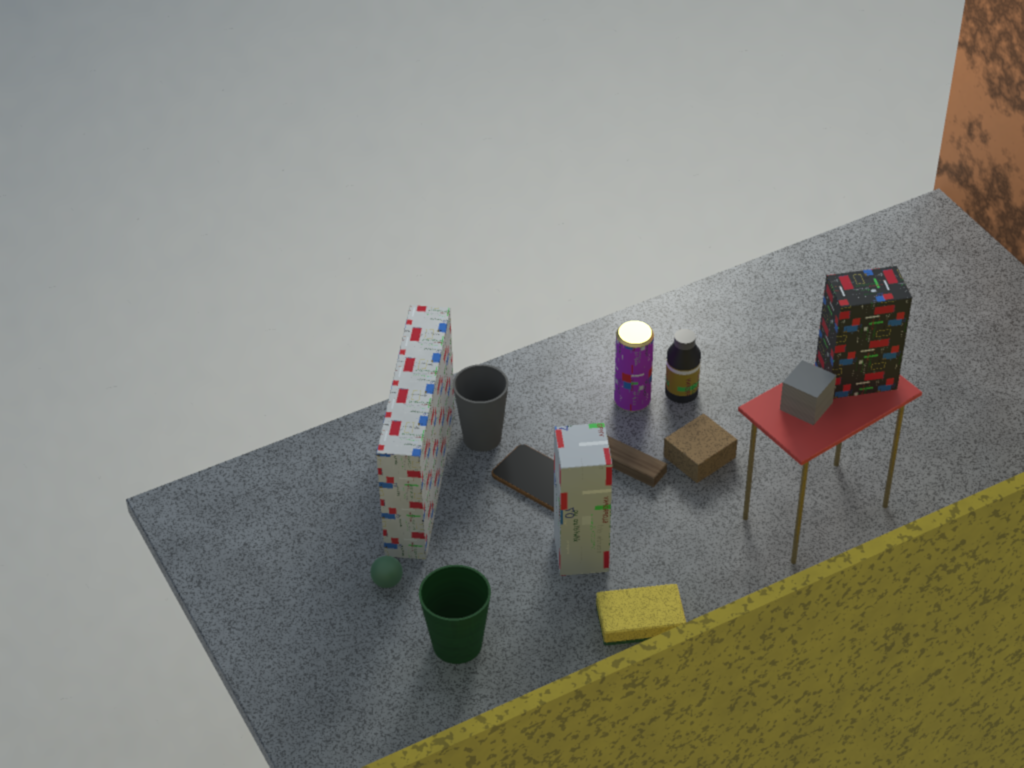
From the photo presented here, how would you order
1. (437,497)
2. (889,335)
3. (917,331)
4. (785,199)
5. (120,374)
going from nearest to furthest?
(889,335) < (437,497) < (917,331) < (120,374) < (785,199)

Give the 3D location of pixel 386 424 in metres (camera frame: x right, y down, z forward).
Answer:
(-0.162, 0.052, 2.676)

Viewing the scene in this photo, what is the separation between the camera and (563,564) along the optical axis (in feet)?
8.977

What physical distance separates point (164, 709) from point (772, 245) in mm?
1729

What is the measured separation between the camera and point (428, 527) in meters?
2.774

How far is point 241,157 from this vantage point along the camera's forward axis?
4.825 metres

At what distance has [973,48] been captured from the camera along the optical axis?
310.7cm

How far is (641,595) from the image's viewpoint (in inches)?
105.92

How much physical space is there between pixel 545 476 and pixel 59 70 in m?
2.649

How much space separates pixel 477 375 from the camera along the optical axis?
9.502ft

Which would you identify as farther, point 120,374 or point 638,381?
point 120,374

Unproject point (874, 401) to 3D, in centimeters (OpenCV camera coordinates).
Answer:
(46.7, 2.3, 267.2)

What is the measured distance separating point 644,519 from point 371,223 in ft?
6.460

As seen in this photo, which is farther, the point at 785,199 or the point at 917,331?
the point at 785,199

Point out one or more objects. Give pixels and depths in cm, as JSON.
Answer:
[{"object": "box", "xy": [416, 432], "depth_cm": 266.5}, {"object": "cup", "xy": [455, 611], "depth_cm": 267.5}]

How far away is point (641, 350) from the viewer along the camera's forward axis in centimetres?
288.3

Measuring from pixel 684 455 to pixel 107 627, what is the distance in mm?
1427

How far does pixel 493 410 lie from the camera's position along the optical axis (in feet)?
9.360
